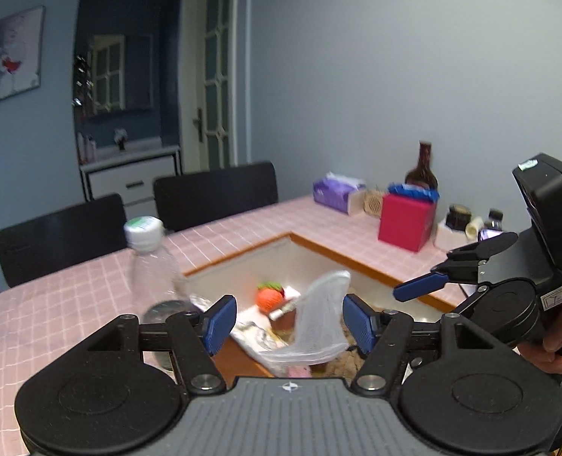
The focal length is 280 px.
[INFO] camera depth of the spot at [438, 295] (m): 0.45
[INFO] more remote of the spot at [403, 222] and the spot at [355, 177]: spot at [355, 177]
[INFO] the spot at [419, 51] distance to camera (m): 0.57
